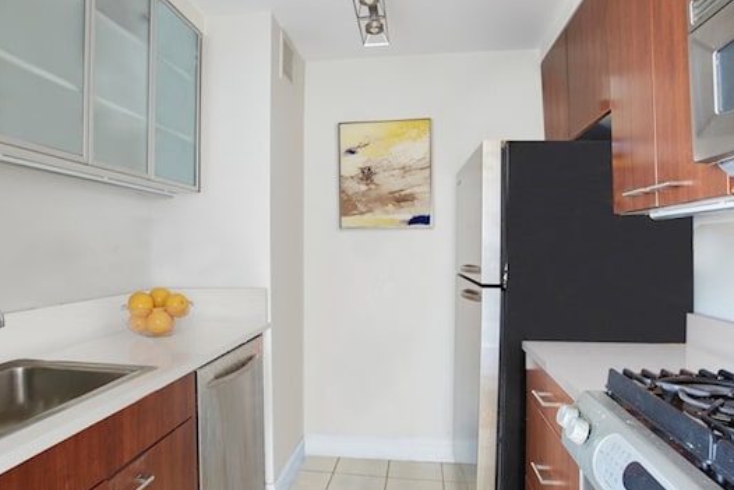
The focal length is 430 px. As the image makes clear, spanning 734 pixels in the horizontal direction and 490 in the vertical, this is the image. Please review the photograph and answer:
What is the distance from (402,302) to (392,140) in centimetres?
101

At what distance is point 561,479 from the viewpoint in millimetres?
1217

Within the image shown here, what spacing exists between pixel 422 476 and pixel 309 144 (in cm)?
211

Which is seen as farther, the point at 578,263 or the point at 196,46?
the point at 196,46

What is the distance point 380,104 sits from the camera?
8.88 ft

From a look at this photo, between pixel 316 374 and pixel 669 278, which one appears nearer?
pixel 669 278

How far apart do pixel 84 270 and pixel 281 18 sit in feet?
5.20

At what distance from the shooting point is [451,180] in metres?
2.66

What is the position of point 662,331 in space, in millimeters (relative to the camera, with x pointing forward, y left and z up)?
(1623, -1099, -323)

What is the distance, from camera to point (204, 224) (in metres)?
2.21

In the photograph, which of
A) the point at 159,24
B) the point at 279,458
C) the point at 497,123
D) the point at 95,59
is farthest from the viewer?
the point at 497,123

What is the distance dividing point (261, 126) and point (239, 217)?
477 millimetres

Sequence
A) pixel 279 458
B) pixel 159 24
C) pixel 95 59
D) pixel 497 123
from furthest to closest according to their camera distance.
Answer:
pixel 497 123, pixel 279 458, pixel 159 24, pixel 95 59

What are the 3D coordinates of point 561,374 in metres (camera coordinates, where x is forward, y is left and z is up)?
(1.26, -0.57, -0.38)

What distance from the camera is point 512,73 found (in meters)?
2.64

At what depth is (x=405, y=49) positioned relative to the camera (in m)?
2.61

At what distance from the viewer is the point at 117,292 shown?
2021 mm

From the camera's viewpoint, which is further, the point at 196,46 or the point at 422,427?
the point at 422,427

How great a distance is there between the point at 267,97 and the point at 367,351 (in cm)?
160

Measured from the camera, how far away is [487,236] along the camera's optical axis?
169cm

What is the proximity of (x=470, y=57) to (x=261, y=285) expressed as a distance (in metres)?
1.87

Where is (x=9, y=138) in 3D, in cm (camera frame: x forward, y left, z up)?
(115, 99, 29)

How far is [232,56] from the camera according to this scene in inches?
86.7
